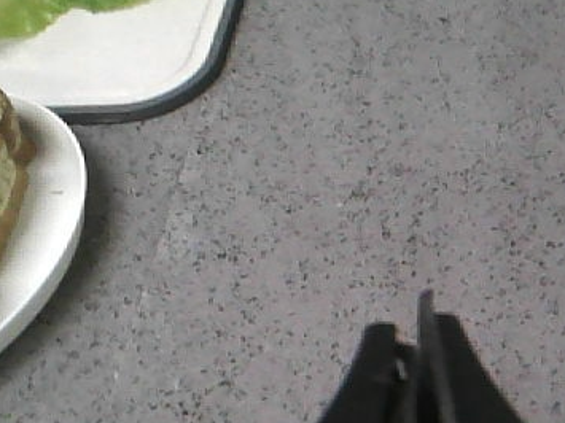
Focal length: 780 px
Prompt: Along the approach axis, how far is the plate seen at (45,236) ahead of the jaws?
Response: 20.0 cm

